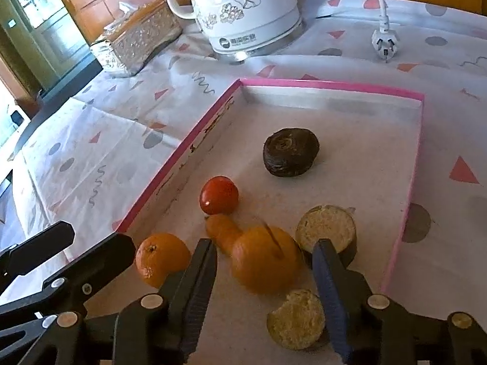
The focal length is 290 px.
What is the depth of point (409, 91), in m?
0.21
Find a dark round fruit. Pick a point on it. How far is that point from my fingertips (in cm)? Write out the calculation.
Where the fingertips would meet: pixel (266, 248), depth: about 12.9 cm
Dark round fruit: pixel (290, 150), depth: about 21.2 cm
Ahead = object depth - fingertip depth = 21.2 - 12.9 = 8.3 cm
Right of the fingertips: about 1.8 cm
Down from the fingertips: about -4.9 cm
Distance = sqrt(ahead^2 + right^2 + down^2) = sqrt(8.3^2 + 1.8^2 + (-4.9)^2) = 9.8 cm
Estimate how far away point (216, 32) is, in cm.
37.2
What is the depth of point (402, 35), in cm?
32.2
